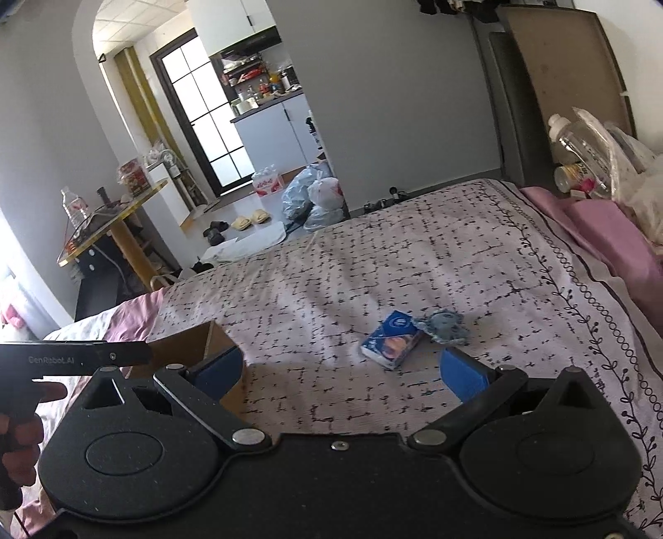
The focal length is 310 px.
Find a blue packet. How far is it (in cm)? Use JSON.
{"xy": [397, 336], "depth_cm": 36.8}
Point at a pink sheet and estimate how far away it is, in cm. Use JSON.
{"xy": [599, 227], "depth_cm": 37.7}
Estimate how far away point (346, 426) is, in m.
0.31
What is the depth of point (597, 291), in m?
0.29
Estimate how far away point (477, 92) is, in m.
1.27
